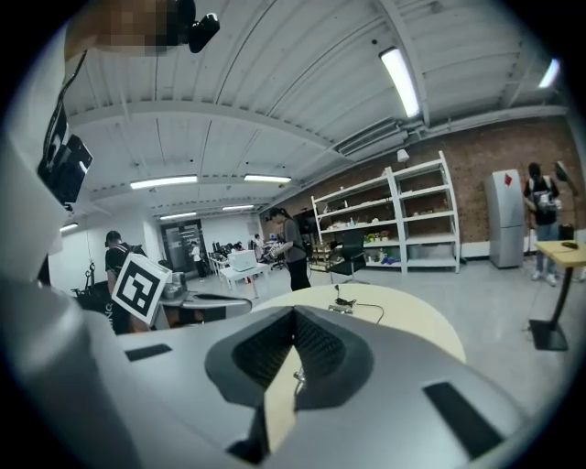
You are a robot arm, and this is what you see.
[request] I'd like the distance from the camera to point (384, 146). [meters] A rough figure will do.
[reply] 2.23 m.
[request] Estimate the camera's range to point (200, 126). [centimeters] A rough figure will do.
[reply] 139 cm.
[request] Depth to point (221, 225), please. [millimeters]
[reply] 5198 mm.
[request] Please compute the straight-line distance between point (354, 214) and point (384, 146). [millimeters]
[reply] 1728 mm.
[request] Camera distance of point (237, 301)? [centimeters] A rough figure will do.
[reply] 19 cm.
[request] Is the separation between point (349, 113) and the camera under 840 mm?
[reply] No.
